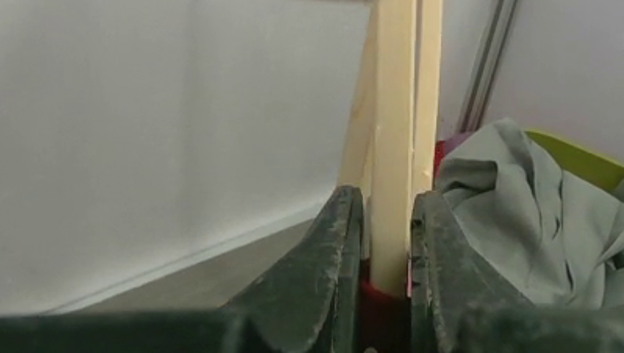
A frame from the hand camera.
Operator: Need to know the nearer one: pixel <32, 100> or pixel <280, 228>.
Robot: pixel <32, 100>
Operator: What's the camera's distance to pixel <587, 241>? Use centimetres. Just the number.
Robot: 66.5
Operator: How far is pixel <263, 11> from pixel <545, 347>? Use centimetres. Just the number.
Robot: 68.1
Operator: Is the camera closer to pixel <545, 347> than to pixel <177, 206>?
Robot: Yep
